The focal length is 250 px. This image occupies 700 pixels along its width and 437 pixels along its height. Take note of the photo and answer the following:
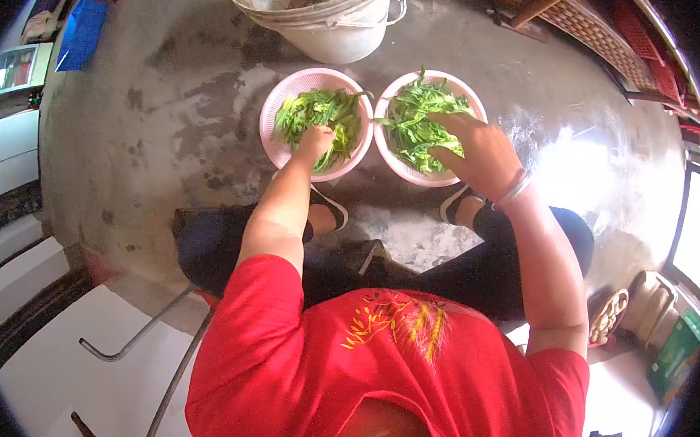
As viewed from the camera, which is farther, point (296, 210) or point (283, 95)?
point (283, 95)

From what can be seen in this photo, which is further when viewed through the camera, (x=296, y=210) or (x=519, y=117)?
(x=519, y=117)

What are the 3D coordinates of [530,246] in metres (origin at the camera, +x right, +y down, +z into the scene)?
(0.204, 0.031, 0.224)

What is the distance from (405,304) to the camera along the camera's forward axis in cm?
25.8

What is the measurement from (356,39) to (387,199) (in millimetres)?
438

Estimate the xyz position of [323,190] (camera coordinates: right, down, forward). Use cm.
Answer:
(-7.6, -8.2, 72.4)

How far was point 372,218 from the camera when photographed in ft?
2.411

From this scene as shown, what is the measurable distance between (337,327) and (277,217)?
172 millimetres

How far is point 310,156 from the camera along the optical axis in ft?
1.493

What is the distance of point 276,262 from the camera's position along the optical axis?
26.9 cm

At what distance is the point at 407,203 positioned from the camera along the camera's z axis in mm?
702

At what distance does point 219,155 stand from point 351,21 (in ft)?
2.017

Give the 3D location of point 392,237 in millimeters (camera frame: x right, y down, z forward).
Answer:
(127, 56, 742)

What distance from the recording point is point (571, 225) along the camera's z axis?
0.253 meters

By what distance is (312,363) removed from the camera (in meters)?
0.186

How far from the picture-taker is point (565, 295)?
0.195 m

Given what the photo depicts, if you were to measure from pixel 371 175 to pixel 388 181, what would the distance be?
5.3 centimetres

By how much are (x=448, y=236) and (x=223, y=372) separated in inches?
26.81

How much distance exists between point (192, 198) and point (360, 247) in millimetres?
632

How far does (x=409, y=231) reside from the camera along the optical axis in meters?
0.726
